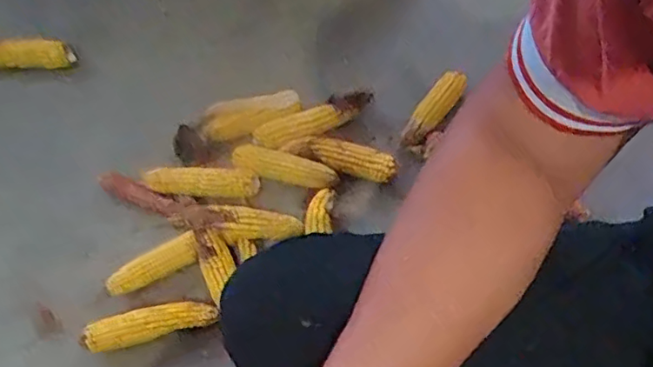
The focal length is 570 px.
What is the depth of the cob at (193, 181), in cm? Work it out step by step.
Opposite edges: (141, 179), (260, 185)
True size ≈ 19.5 cm
Apparent size = √((260 − 141)² + (185 − 179)²) = 119 px
Depth = focal length × true size / apparent size = 570 × 19.5 / 119 = 93.4 cm
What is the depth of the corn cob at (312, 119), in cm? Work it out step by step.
Opposite edges: (253, 142), (373, 96)
True size ≈ 22.8 cm
Apparent size = √((373 − 253)² + (142 − 96)²) = 129 px
Depth = focal length × true size / apparent size = 570 × 22.8 / 129 = 100.7 cm
